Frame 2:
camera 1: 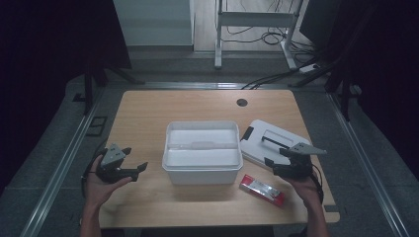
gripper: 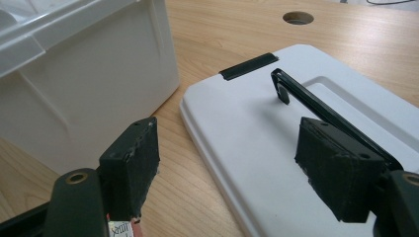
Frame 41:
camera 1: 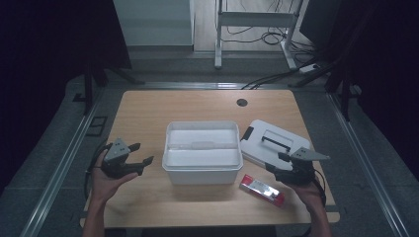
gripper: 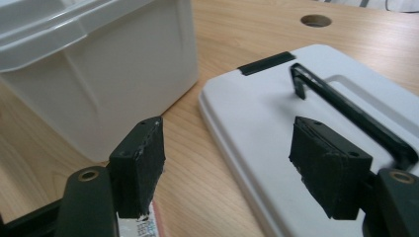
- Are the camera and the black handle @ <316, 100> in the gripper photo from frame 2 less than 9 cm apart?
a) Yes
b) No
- b
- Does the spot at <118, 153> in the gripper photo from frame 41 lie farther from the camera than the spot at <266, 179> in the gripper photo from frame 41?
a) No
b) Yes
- a
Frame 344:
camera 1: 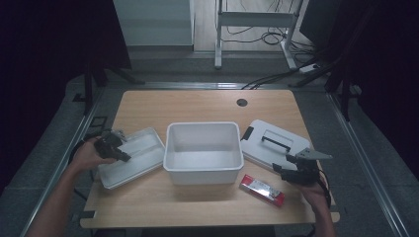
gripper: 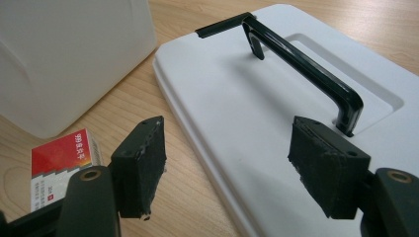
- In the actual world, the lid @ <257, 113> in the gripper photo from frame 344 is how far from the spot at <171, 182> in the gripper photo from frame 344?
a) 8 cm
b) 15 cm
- a
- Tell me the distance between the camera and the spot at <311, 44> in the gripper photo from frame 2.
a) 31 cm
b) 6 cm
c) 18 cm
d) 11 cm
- a
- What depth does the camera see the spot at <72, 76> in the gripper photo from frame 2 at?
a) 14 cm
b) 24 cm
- a
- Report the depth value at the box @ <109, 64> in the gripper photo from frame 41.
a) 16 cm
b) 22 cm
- a
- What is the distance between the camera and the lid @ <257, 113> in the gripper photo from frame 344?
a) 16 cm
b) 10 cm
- a
